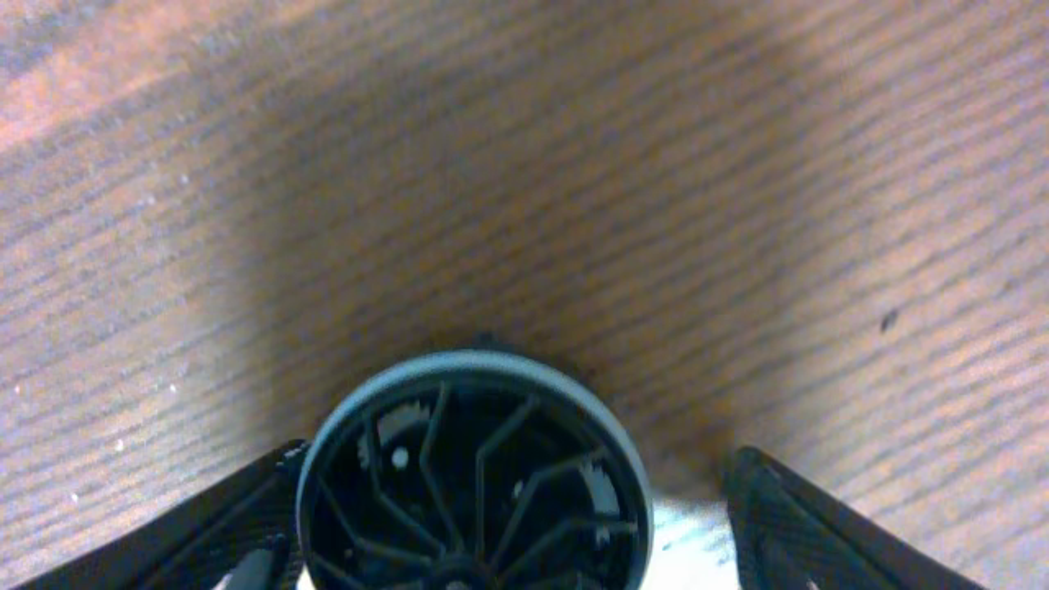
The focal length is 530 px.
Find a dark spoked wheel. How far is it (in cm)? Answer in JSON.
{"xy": [476, 485], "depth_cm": 7.4}
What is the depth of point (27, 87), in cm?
9.1
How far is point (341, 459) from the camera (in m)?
0.076
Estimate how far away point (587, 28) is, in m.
0.089
